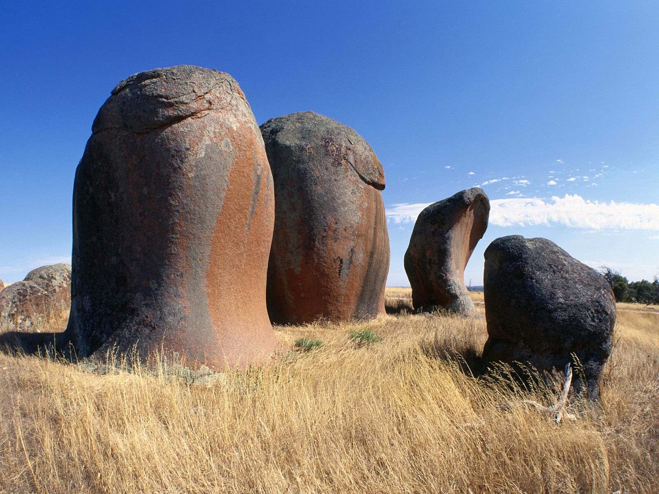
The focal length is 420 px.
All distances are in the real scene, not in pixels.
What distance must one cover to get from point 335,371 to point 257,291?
1.16m

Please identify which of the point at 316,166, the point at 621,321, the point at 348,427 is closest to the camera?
the point at 348,427

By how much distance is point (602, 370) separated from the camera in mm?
3068

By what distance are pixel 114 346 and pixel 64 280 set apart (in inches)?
170

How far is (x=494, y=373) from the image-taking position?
10.6 ft

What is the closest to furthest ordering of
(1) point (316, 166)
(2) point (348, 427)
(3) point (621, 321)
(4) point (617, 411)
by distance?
(2) point (348, 427)
(4) point (617, 411)
(1) point (316, 166)
(3) point (621, 321)

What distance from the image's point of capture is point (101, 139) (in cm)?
352

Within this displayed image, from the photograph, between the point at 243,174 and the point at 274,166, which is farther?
the point at 274,166

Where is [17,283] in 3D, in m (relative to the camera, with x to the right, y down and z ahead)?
(-4.49, 0.52, 6.00)

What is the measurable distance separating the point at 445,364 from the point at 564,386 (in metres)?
1.01

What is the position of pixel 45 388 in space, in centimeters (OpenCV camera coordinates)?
(-189, 94, 277)

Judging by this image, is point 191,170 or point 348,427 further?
point 191,170

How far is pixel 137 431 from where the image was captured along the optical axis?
7.25 ft

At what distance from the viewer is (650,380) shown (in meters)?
3.51

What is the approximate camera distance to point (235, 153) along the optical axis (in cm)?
358

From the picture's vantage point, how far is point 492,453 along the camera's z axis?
2.09 meters

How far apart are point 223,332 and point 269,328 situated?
0.77 metres

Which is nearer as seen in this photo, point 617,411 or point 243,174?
point 617,411

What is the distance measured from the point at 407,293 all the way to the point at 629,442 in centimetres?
1783

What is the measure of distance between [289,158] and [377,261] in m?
2.05

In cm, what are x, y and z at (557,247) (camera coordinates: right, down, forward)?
(189, 1, 345)

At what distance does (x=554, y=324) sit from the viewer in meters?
3.01

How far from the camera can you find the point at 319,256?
5711 mm
